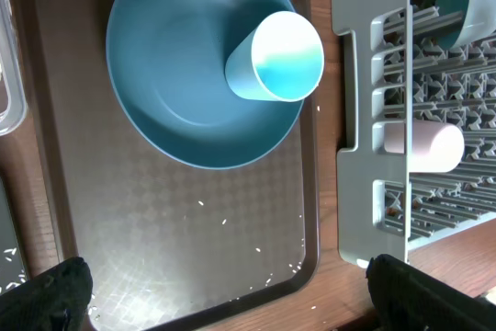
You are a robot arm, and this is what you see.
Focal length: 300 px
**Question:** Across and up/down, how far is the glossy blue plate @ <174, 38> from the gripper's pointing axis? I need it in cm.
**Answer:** Left 5.3 cm, up 5.6 cm.

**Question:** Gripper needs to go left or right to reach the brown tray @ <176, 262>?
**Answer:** Left.

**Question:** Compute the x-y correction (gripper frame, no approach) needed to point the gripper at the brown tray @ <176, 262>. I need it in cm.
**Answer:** Left 5.6 cm, down 17.0 cm.

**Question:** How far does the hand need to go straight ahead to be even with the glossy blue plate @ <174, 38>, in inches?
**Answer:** 10.2 in.

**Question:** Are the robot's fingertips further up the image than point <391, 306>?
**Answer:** Yes.

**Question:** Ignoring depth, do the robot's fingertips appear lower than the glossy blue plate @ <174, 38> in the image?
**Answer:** Yes.

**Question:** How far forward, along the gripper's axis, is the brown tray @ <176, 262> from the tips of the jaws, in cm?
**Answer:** 17.9 cm.

